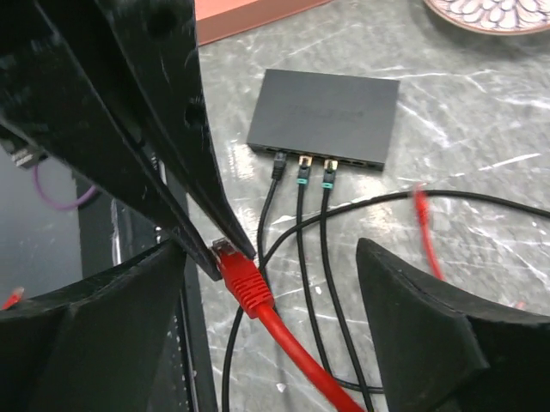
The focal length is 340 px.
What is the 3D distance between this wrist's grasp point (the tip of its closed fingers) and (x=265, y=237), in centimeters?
24.1

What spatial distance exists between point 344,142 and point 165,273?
11.35 inches

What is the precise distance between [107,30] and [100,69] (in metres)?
0.012

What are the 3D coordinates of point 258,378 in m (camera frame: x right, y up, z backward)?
(-0.024, -0.184, -0.355)

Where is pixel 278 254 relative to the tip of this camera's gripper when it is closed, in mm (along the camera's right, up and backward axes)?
(2, -38, -232)

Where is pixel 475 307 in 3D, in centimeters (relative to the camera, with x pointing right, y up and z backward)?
(4.3, -2.3, -7.4)

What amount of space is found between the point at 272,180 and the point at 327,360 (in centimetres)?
20.5

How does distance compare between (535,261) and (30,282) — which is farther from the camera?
(30,282)

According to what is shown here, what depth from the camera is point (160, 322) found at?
0.384 ft

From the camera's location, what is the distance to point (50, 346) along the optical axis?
6.3cm

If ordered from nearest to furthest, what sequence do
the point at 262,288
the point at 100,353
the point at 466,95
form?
the point at 100,353 → the point at 262,288 → the point at 466,95

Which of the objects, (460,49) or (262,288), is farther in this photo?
(460,49)

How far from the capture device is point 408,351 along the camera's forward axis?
8.5 centimetres

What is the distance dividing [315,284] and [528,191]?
9.41 inches

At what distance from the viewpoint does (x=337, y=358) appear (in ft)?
1.126

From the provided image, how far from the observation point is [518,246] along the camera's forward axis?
333 mm

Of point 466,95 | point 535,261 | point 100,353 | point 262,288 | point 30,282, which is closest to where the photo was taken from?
point 100,353

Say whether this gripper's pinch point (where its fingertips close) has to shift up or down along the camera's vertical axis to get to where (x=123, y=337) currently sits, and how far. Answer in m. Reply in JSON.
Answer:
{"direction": "down", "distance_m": 0.018}

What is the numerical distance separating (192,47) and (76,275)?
43.0 cm

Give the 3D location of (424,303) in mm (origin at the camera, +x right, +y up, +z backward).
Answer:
(33, -23, -77)

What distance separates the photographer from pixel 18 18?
65 mm

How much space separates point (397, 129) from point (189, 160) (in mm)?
323

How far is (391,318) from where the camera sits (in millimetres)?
98

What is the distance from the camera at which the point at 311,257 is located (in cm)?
37.3

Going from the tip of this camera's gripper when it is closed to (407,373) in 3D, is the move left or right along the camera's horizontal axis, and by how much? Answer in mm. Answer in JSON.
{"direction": "right", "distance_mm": 37}

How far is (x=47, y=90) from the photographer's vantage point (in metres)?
0.075

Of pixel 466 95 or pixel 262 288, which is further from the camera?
pixel 466 95
